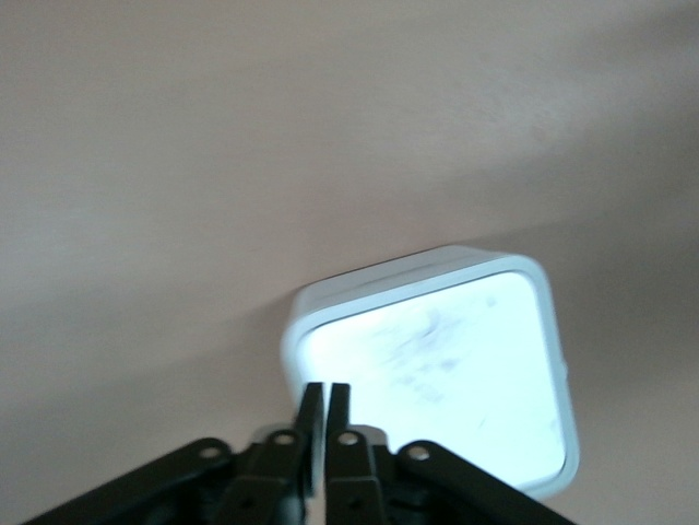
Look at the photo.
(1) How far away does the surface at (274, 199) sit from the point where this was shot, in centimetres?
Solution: 31.9 centimetres.
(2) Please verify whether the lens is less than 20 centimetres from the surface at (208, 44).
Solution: No.
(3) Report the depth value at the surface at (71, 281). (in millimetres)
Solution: 312 millimetres.
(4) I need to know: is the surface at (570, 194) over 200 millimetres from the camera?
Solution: Yes.
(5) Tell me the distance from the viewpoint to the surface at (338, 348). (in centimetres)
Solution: 22.2 centimetres.
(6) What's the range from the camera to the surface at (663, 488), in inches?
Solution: 15.7 inches.
